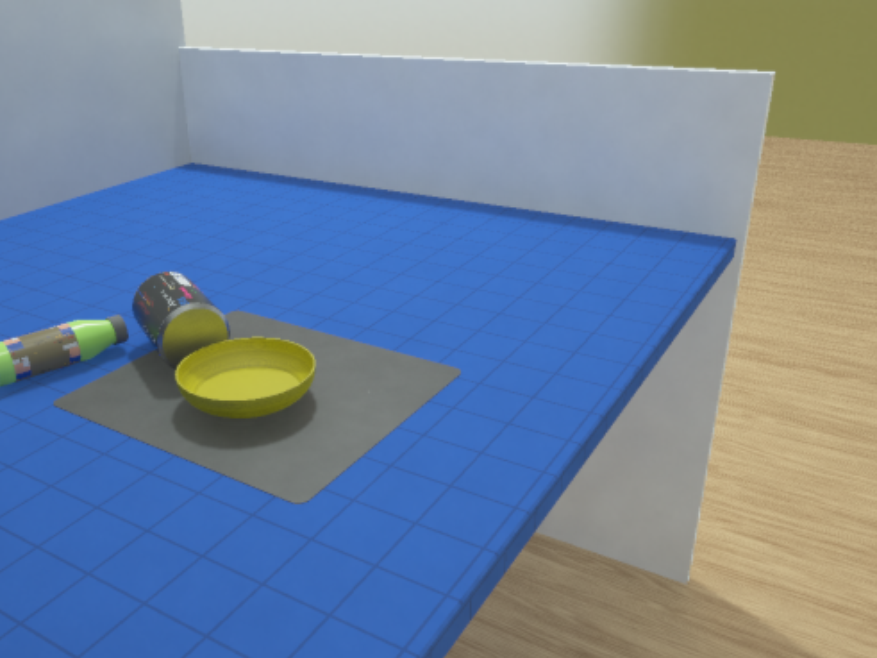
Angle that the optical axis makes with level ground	24°
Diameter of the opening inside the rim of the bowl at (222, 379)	125 mm
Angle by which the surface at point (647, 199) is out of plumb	0°
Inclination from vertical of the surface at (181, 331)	0°
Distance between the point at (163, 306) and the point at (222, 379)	95 mm
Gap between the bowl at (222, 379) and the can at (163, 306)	10 mm
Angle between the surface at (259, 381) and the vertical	90°
